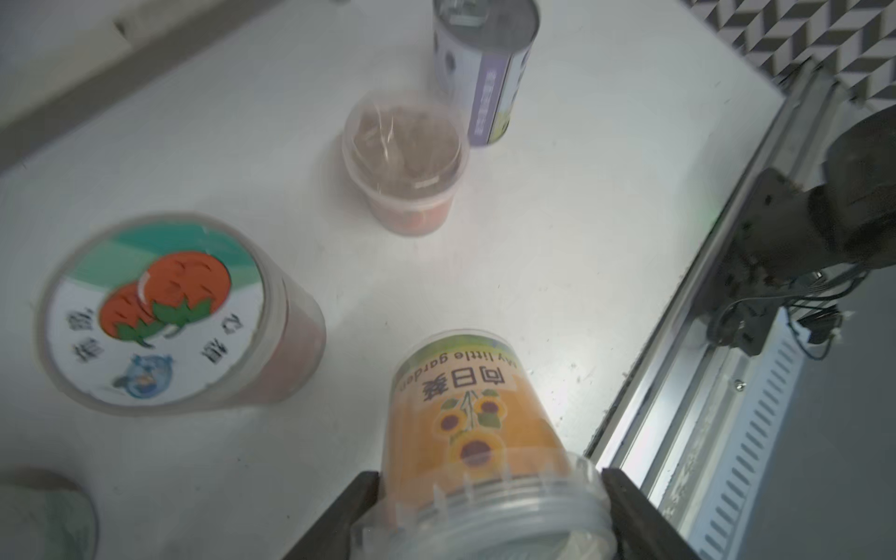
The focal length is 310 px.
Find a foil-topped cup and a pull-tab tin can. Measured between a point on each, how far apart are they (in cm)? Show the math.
Foil-topped cup: at (405, 159), depth ≈ 20.2 cm
Pull-tab tin can: at (484, 62), depth ≈ 21.5 cm
Offset in the image plane ≈ 8.5 cm
Depth offset = 21.5 − 20.2 = 1.3 cm
Straight-line distance = √(offset in the image plane² + depth offset²) = √(8.5² + 1.3²) = 8.6 cm
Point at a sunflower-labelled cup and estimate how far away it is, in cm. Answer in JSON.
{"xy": [477, 416], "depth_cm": 8.1}
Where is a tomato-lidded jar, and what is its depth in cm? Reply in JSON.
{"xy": [150, 310], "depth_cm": 13.4}
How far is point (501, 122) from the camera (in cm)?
27.0
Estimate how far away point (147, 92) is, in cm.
24.2
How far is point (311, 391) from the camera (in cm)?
21.5
